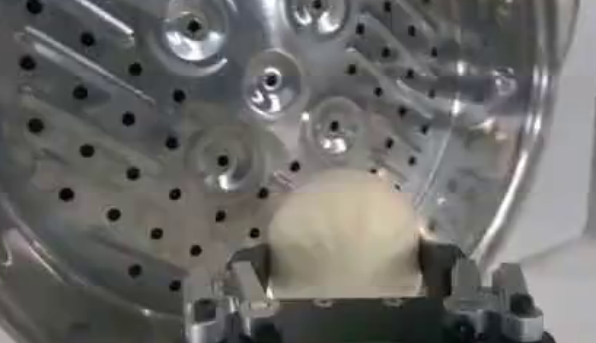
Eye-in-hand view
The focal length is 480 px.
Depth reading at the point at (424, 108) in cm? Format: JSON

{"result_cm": 31.8}

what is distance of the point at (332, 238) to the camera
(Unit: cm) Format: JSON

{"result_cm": 18.7}

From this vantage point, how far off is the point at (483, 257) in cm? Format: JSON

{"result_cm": 26.4}

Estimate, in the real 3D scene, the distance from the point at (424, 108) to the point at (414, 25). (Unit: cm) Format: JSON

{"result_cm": 5.6}

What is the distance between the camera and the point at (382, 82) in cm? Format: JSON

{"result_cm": 29.9}

